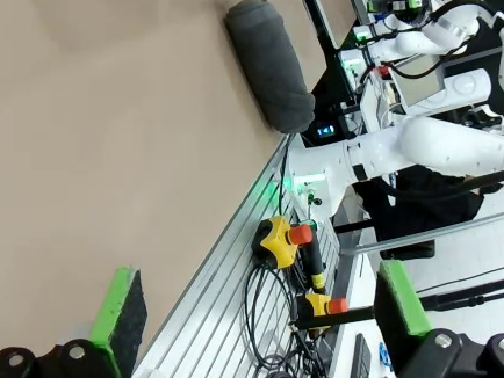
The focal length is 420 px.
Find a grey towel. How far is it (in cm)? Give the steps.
Location: (268, 79)
Edges: (244, 76), (296, 56)
Apparent size = √((296 − 244)² + (76 − 56)²) = 56 px
Real size ≈ 8.2 cm
Depth = focal length × real size / apparent size = 420 × 8.2 / 56 = 61.5 cm
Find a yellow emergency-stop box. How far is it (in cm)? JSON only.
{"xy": [283, 239], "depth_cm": 79.9}
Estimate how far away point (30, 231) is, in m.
0.246
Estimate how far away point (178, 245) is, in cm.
38.0
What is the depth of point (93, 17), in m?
0.348
